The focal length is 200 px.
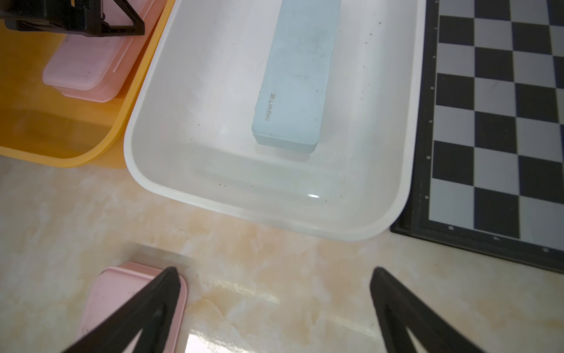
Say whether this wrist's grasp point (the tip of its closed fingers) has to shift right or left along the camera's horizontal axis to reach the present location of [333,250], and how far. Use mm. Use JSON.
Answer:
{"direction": "right", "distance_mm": 62}

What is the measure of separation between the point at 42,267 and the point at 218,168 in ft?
0.773

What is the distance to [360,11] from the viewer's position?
27.3cm

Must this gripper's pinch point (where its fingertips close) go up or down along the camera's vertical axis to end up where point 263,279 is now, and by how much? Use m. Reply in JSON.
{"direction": "down", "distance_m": 0.059}

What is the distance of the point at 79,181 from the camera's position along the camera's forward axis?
25.8 centimetres

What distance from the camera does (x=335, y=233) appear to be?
14.7 cm

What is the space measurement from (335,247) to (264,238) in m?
0.078

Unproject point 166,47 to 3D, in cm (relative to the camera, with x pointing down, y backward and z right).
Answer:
(-12.0, -20.8, -11.5)

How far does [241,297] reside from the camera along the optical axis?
0.209 meters

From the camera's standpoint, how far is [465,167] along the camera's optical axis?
0.604 feet

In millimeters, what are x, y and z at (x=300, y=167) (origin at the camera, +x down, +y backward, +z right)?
(-3, -234, 29)

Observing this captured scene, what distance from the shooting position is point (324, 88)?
0.628 feet

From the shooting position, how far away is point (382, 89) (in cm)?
22.7

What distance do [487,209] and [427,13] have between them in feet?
0.678

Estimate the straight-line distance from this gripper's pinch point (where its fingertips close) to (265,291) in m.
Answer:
0.133

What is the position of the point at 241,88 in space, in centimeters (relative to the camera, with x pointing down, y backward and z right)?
(-10.1, -26.4, -4.6)

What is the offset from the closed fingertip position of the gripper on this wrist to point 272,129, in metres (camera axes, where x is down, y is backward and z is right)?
(-0.086, -0.090, -0.004)

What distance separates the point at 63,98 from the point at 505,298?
579 mm

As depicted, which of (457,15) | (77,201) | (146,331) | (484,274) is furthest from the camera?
(77,201)

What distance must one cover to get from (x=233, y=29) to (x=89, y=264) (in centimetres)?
33.7

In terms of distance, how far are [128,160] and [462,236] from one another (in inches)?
11.83

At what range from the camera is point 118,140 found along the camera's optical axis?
0.191 meters

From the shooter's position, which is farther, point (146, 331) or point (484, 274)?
point (484, 274)

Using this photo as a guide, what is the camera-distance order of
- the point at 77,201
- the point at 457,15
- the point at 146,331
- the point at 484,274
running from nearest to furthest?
the point at 146,331
the point at 484,274
the point at 457,15
the point at 77,201

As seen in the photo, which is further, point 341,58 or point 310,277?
point 341,58

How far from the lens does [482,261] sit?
0.648ft
